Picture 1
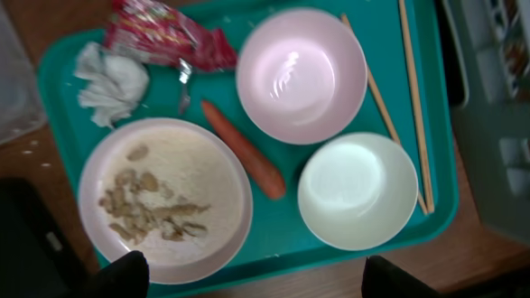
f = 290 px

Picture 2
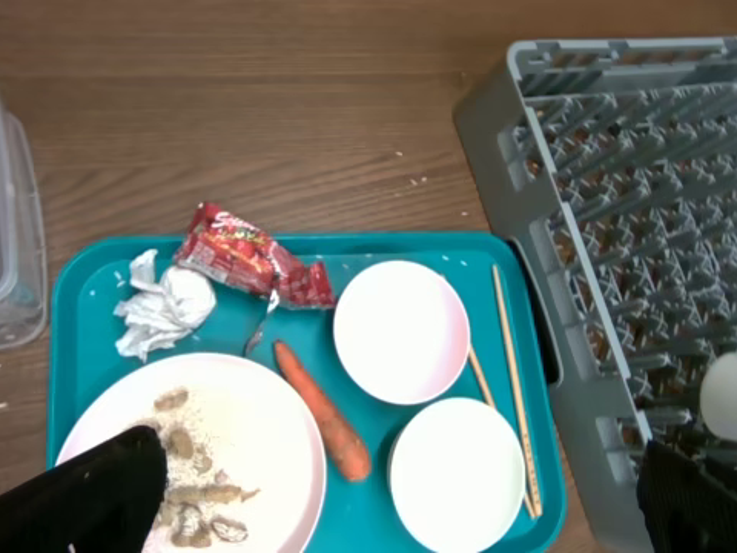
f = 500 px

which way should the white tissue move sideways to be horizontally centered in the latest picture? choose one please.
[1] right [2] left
1
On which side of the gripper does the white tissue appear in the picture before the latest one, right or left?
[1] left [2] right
1
